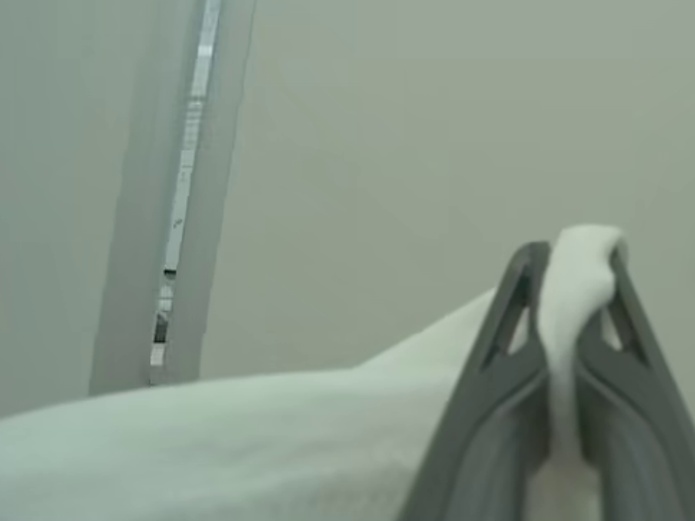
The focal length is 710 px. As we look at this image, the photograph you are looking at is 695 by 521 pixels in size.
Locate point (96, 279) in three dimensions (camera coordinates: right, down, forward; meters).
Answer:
(-0.194, 0.014, 0.639)

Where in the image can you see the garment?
[123,510]

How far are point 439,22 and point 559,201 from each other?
186 millimetres

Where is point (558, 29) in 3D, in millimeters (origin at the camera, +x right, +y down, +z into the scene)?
(177, -199, 578)

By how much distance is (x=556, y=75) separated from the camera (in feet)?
1.889

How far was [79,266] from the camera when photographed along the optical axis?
0.643 metres

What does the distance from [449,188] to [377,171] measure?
6.1 cm

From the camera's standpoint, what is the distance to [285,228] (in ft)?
2.002

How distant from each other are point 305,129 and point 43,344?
266mm

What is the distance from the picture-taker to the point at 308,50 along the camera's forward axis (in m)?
0.616

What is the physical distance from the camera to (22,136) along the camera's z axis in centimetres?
65.9

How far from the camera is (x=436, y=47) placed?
0.596 m

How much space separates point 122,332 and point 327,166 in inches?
8.16

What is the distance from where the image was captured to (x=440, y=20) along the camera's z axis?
0.597 metres

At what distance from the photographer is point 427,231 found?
0.588 m

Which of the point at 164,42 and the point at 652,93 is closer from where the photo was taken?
the point at 652,93
